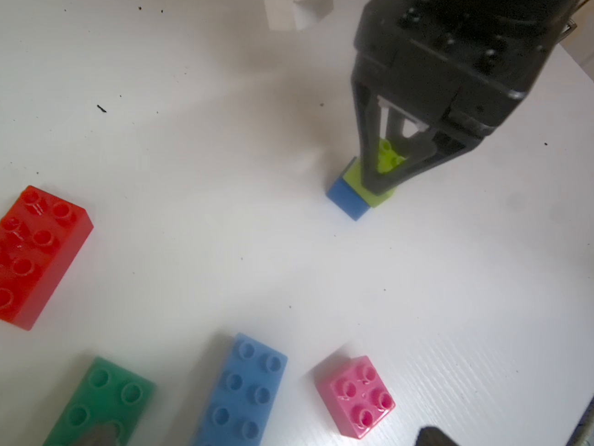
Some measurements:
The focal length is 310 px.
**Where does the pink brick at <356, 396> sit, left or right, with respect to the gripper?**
Right

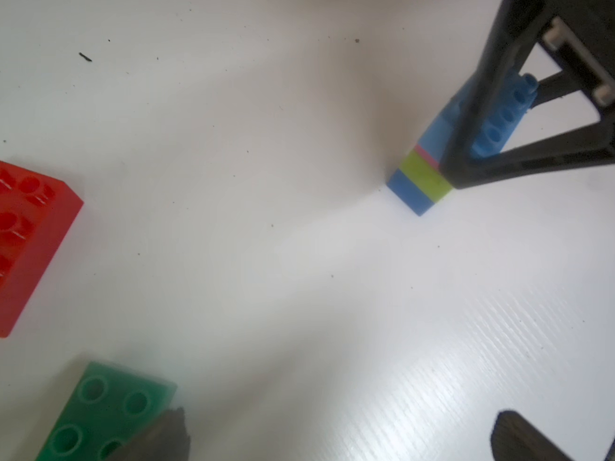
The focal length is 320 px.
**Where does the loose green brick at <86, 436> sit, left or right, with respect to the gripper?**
Left

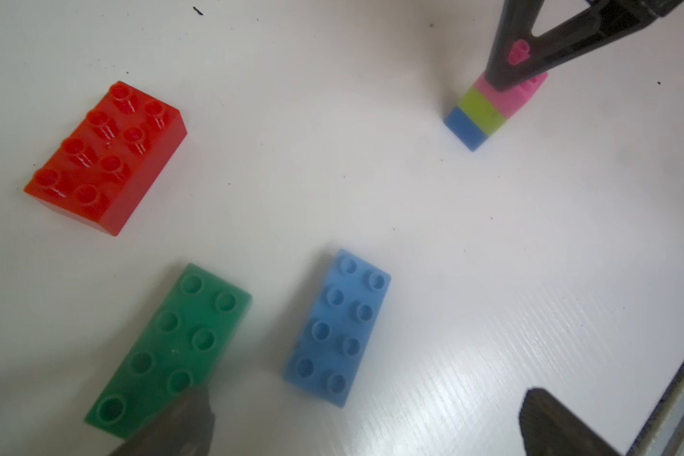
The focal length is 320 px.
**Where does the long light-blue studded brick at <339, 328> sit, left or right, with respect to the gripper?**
Left

